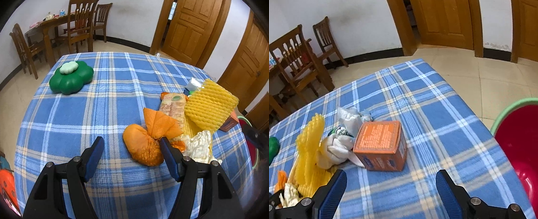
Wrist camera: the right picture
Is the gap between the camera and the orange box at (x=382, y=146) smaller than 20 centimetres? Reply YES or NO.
YES
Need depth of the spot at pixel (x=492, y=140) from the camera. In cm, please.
16 centimetres
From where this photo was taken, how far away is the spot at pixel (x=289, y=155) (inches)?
9 inches
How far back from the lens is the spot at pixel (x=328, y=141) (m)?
0.17 metres
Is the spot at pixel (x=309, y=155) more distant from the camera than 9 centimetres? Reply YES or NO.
YES
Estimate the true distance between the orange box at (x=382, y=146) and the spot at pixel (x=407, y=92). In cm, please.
16 centimetres
